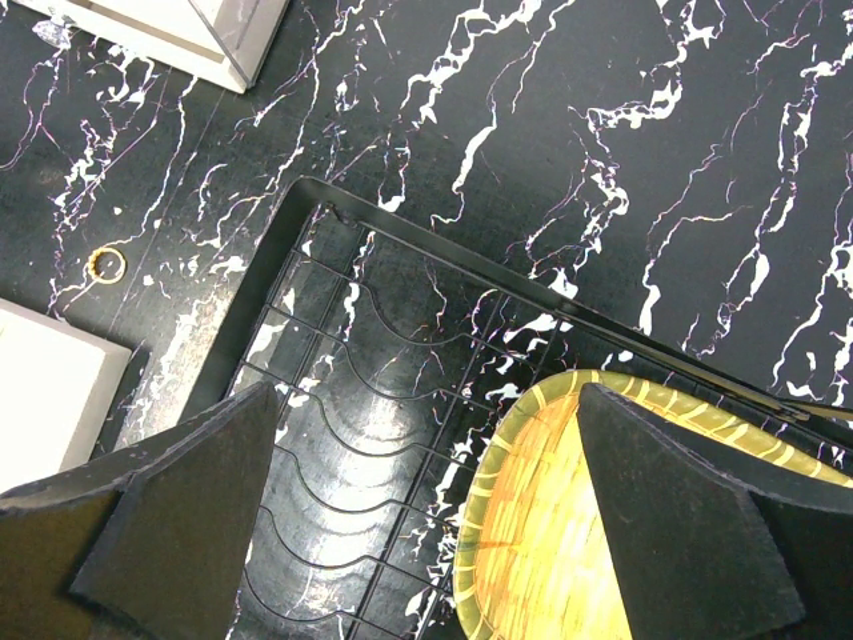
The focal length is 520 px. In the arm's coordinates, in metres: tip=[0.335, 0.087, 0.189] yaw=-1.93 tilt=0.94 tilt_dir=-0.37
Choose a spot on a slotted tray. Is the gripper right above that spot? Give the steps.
Slotted tray: pixel (395, 340)
Spot straight below the gripper: (426, 376)
Offset right in the image ≈ -0.020 m
Offset up in the image ≈ 0.022 m
Image right, in the arm's axes = (cos(yaw), sin(yaw)) = (cos(-1.93), sin(-1.93)) = (-0.352, -0.936)
Image up, in the arm's axes = (-sin(yaw), cos(yaw)) = (0.936, -0.352)
Move = offset right × image right + offset up × image up = -0.020 × (-0.352, -0.936) + 0.022 × (0.936, -0.352) = (0.028, 0.011) m
New position = tip + move = (0.335, 0.087) + (0.028, 0.011) = (0.363, 0.098) m
Length of the move = √(0.028² + 0.011²) = 0.030 m
Lined up (within 0.02 m)? 0.030 ≥ 0.02, so no
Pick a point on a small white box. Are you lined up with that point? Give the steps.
Small white box: pixel (60, 372)
Spot straight below the gripper: (426, 376)
Offset right in the image ≈ -0.227 m
Offset up in the image ≈ 0.004 m
Image right, in the arm's axes = (cos(yaw), sin(yaw)) = (cos(-1.93), sin(-1.93)) = (-0.352, -0.936)
Image up, in the arm's axes = (-sin(yaw), cos(yaw)) = (0.936, -0.352)
Move = offset right × image right + offset up × image up = -0.227 × (-0.352, -0.936) + 0.004 × (0.936, -0.352) = (0.084, 0.211) m
New position = tip + move = (0.335, 0.087) + (0.084, 0.211) = (0.419, 0.298) m
Length of the move = √(0.084² + 0.211²) = 0.227 m
Lined up (within 0.02 m)? 0.227 ≥ 0.02, so no
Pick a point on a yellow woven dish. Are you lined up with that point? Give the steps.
Yellow woven dish: pixel (535, 576)
Spot straight below the gripper: (426, 376)
Offset right in the image ≈ 0.059 m
Offset up in the image ≈ -0.110 m
Image right, in the arm's axes = (cos(yaw), sin(yaw)) = (cos(-1.93), sin(-1.93)) = (-0.352, -0.936)
Image up, in the arm's axes = (-sin(yaw), cos(yaw)) = (0.936, -0.352)
Move = offset right × image right + offset up × image up = 0.059 × (-0.352, -0.936) + (-0.110) × (0.936, -0.352) = (-0.124, -0.017) m
New position = tip + move = (0.335, 0.087) + (-0.124, -0.017) = (0.211, 0.070) m
Length of the move = √((-0.124)² + (-0.017)²) = 0.125 m
Lined up (within 0.02 m)? 0.125 ≥ 0.02, so no
